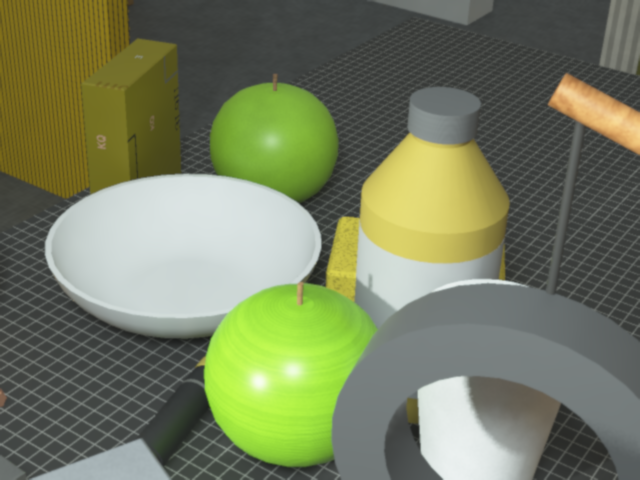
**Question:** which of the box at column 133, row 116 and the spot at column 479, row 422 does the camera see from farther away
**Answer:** the box at column 133, row 116

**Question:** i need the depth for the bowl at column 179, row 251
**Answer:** 623 millimeters

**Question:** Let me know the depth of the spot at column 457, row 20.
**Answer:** 2770 millimeters

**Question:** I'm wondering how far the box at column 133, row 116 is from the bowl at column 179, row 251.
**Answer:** 82 millimeters

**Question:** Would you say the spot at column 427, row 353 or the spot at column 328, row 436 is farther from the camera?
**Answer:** the spot at column 328, row 436

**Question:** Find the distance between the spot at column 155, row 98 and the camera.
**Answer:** 645 millimeters

